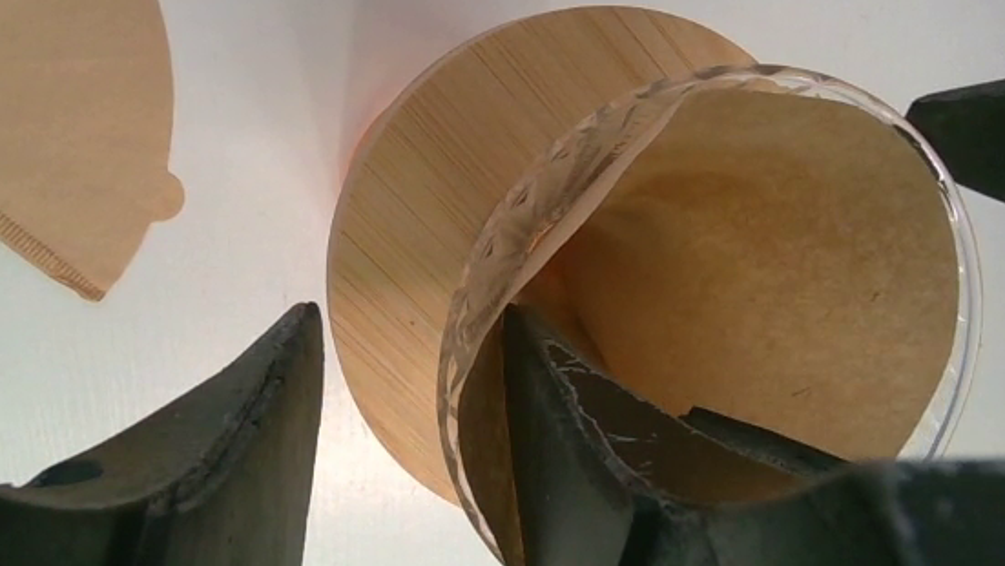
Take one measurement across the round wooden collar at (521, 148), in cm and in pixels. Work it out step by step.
Physical size ≈ 10.0 cm
Opposite edges: (356, 399), (615, 6)
Size in the image = √((615 − 356)² + (399 − 6)²) = 471 px
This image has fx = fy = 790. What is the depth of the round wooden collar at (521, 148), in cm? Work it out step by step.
Depth = focal length × physical size / size in the image = 790 × 10.0 / 471 = 16.8 cm
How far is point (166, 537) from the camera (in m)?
0.054
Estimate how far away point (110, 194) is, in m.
0.286
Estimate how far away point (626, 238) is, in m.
0.179
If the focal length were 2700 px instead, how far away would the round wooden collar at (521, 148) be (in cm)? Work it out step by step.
Depth = focal length × physical size / size in the image = 2700 × 10.0 / 471 = 57.3 cm
